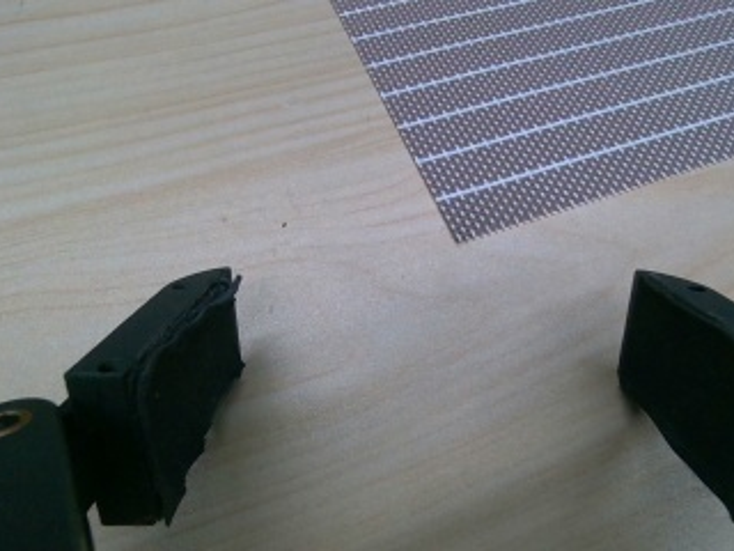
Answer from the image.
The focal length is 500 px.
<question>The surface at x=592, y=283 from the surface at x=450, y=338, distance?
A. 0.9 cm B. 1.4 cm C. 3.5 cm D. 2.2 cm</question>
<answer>C</answer>
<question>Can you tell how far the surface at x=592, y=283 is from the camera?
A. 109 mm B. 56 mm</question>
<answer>A</answer>
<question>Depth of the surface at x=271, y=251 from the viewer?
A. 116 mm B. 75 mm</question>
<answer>A</answer>
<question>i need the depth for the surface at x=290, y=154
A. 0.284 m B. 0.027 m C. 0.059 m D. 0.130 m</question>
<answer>D</answer>
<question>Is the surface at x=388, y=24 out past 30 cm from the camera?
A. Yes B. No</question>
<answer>B</answer>
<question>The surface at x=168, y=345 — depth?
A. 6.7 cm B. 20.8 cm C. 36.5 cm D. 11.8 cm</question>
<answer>A</answer>
